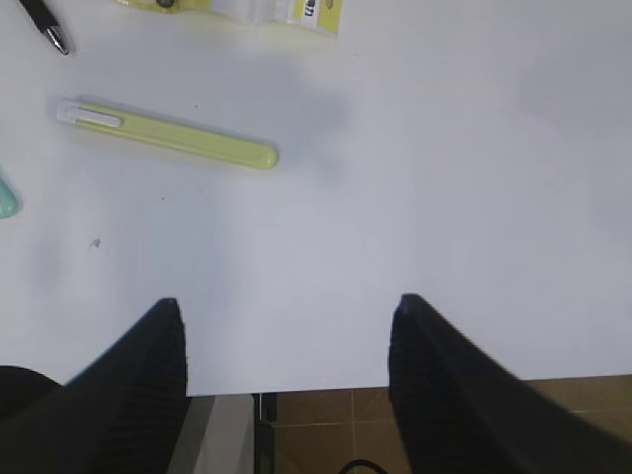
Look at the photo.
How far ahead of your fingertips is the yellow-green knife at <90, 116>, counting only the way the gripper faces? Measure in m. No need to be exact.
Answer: Approx. 0.20m.
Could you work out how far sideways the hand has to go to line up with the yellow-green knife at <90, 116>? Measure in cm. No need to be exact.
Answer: 11cm left, roughly.
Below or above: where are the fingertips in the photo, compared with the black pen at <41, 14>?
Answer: The fingertips appear below the black pen at <41, 14> in the photo.
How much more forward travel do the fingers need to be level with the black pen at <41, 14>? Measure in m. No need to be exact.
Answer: 0.23m ahead.
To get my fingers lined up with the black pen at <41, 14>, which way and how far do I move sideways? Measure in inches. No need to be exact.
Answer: Something like 5in left.
